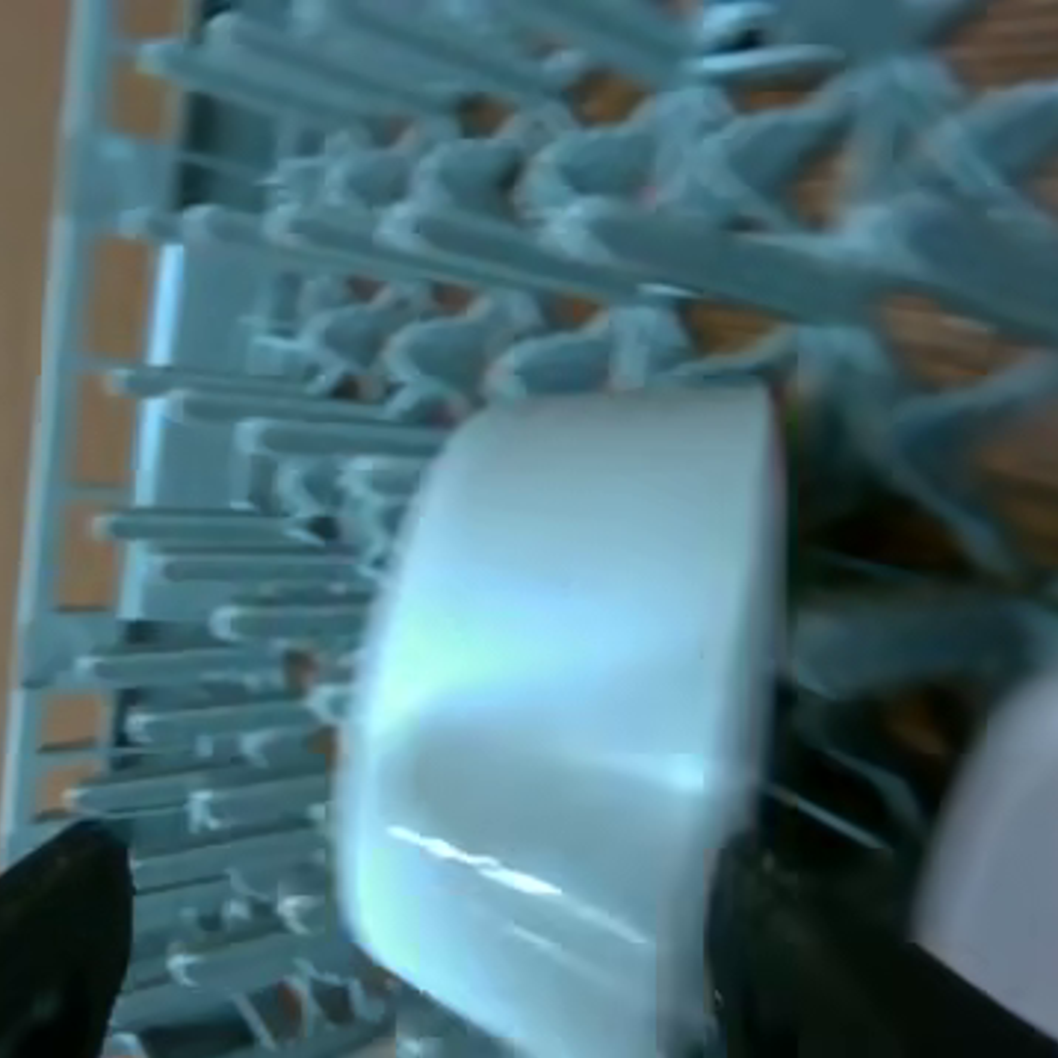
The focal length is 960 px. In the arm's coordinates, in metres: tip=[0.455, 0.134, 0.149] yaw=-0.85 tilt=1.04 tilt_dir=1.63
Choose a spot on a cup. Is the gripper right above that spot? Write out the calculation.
Cup: pixel (554, 707)
Going straight down, the gripper lands at: (623, 834)
Offset right in the image ≈ -0.009 m
Offset up in the image ≈ 0.014 m
Image right, in the arm's axes = (cos(yaw), sin(yaw)) = (cos(-0.85), sin(-0.85)) = (0.660, -0.751)
Image up, in the arm's axes = (-sin(yaw), cos(yaw)) = (0.751, 0.660)
Move = offset right · image right + offset up · image up = -0.009 · (0.660, -0.751) + 0.014 · (0.751, 0.660) = (0.005, 0.016) m
Target = tip + move = (0.455, 0.134) + (0.005, 0.016) = (0.460, 0.150) m
Distance to move = √(0.005² + 0.016²) = 0.017 m
Lined up (within 0.02 m)? 0.017 < 0.02, so yes
